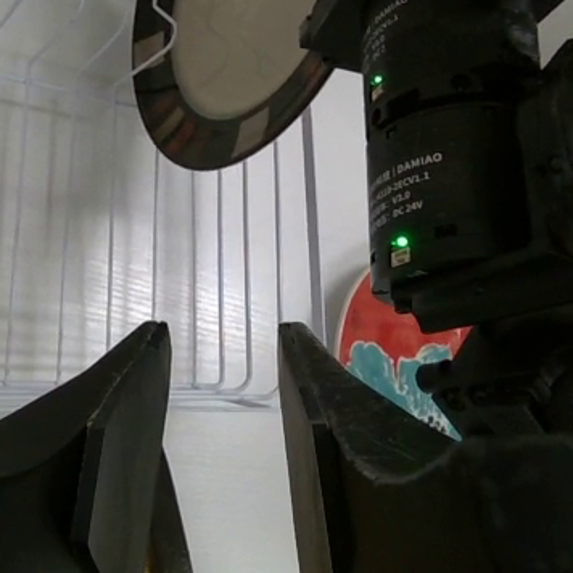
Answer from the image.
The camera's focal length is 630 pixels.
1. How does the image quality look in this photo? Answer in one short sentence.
The picture is somewhat soft and grainy, with the dark parts of the robot showing little detail.
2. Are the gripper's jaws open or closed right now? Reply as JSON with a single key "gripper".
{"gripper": "open"}
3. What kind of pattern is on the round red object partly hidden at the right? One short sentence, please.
It has a light blue-green area with a wavy, pale-edged outline against the red.
4. Which way is the spot at 250,5 from the fingertips, left or right, and how far, in cm?
right 0.9
